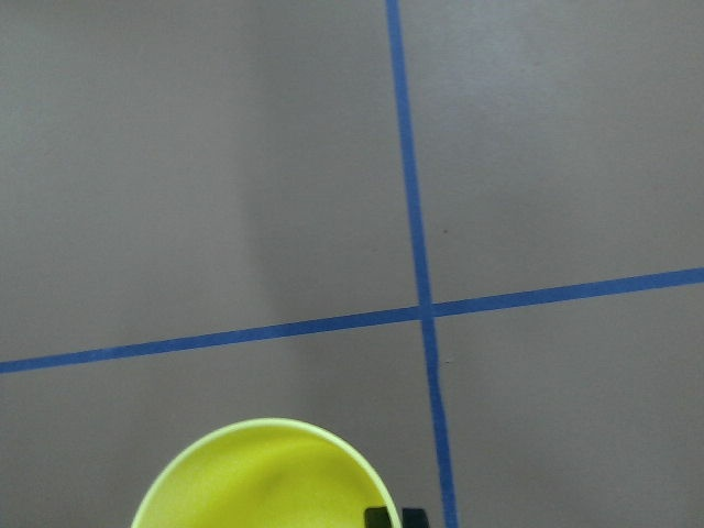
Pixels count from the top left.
### Looking at this photo, is pixel column 289, row 42 farther from the camera than pixel column 516, row 417?
Yes.

### Looking at this photo, is pixel column 457, row 140 farther from the camera than pixel column 308, row 473?
Yes.

### Looking at this photo, is pixel column 661, row 400 farther from the camera than pixel column 207, row 496?
Yes.

